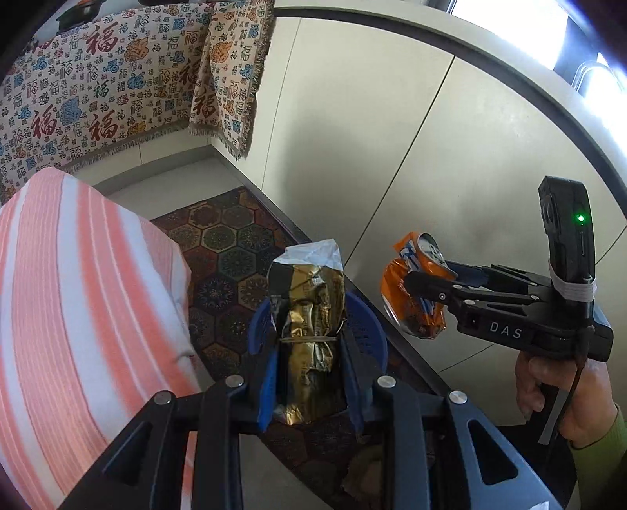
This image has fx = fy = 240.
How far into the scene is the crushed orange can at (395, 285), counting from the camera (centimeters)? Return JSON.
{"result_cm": 20.0}
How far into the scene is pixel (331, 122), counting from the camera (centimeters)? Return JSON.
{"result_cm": 48.7}
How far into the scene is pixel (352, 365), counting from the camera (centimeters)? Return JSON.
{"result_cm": 8.3}
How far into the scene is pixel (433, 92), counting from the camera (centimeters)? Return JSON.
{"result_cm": 29.4}
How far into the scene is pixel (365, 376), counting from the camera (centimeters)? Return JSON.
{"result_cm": 7.7}
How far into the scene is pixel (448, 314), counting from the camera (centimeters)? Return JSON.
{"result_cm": 48.6}
